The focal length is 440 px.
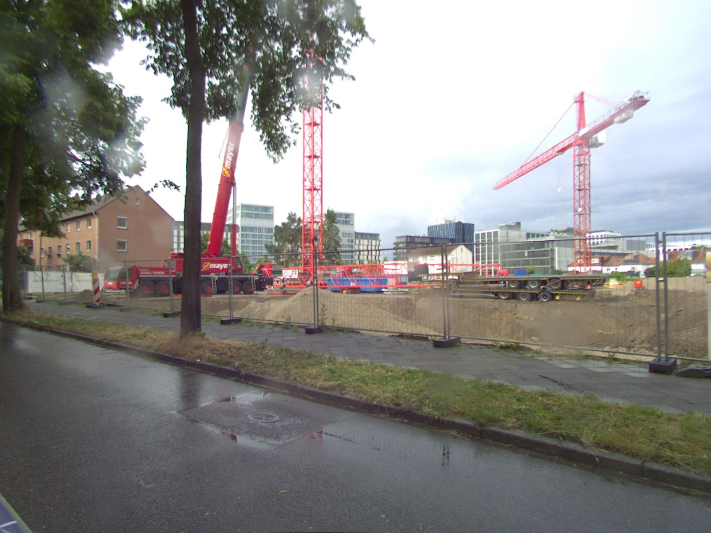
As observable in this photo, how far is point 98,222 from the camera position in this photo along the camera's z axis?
50141 millimetres

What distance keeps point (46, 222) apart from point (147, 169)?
12.3m

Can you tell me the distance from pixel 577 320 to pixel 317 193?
40.0m

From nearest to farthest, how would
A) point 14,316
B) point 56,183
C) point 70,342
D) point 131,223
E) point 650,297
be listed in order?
point 70,342
point 14,316
point 56,183
point 650,297
point 131,223

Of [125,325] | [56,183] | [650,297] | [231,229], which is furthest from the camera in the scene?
[231,229]

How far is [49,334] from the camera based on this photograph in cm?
1168

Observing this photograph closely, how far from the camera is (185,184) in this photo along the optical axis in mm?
8537

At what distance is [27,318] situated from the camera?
1443 centimetres

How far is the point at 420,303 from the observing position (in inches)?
1413

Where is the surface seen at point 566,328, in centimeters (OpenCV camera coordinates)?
(1321, 382, 2901)

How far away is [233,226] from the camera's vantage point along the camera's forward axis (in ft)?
143

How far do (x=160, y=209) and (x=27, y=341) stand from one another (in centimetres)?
5048

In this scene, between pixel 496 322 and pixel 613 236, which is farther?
pixel 496 322

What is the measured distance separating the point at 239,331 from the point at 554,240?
24.8 feet

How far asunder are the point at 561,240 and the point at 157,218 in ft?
186

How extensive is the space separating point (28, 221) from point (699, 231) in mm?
33750

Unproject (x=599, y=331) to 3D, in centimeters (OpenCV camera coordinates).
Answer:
(1460, 378, 2789)

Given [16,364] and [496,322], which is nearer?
[16,364]

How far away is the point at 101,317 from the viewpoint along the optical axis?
15112 mm

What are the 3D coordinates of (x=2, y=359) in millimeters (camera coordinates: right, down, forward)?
(-6459, 1668, 7670)

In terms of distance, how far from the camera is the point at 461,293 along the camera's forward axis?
3594 centimetres

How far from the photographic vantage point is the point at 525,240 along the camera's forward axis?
7975mm

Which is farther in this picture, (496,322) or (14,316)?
(496,322)
